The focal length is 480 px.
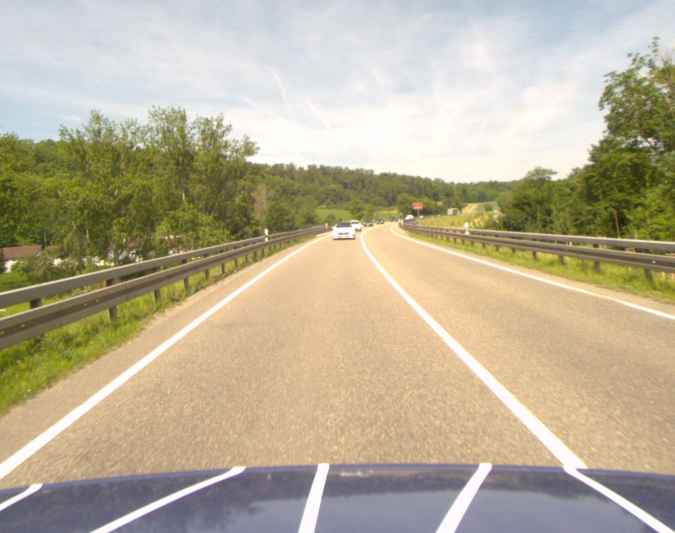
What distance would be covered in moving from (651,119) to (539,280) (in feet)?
129

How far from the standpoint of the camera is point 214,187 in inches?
2436

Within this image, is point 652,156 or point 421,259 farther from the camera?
point 652,156

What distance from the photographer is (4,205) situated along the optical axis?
189 feet

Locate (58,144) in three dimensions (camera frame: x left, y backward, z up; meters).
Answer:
(33.26, -54.82, 14.47)

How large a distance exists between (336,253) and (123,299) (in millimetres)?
17277

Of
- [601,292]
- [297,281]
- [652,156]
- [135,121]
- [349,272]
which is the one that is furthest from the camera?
[135,121]

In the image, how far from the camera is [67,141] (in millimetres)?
53304

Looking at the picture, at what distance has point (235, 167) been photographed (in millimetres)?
63140

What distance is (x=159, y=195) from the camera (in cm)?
5802

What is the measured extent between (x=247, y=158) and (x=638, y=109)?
43.1 meters

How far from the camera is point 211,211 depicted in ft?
207

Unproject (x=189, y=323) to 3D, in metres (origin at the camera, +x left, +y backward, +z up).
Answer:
(2.57, -8.25, -0.97)

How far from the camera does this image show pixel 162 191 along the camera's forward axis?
57.1 meters

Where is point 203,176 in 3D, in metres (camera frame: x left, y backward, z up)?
(16.80, -58.31, 11.28)

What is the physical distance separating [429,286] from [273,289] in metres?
3.89

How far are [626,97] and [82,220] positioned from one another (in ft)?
196

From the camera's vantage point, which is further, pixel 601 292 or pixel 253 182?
pixel 253 182

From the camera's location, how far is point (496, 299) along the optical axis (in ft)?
31.9

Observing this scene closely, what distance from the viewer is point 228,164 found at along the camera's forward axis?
193 ft

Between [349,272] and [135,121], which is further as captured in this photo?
[135,121]

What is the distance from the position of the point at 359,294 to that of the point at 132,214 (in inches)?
2331

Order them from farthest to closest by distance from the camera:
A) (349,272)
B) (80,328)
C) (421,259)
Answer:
(421,259)
(349,272)
(80,328)
